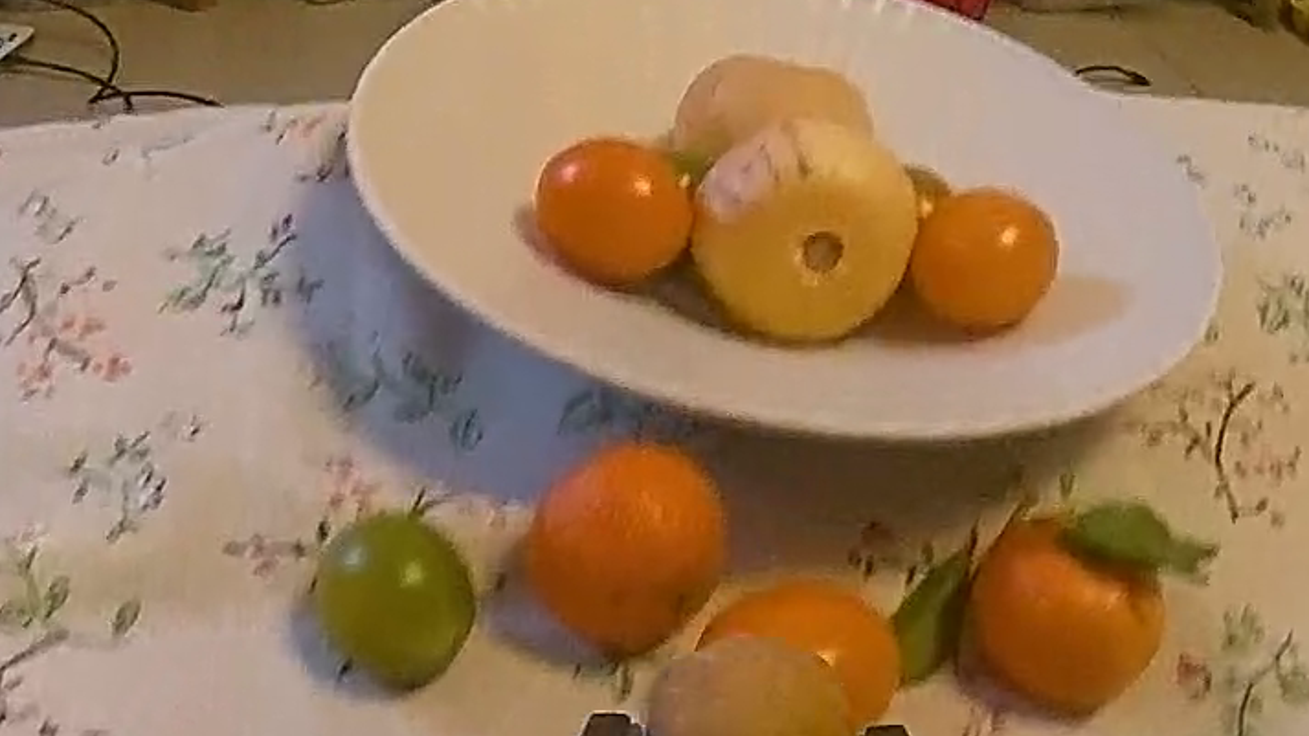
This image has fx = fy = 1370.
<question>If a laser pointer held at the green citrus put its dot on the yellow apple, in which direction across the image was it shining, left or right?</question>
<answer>right</answer>
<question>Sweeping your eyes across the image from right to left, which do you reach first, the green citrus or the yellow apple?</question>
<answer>the yellow apple</answer>
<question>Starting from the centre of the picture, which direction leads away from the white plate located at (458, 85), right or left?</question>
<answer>right</answer>
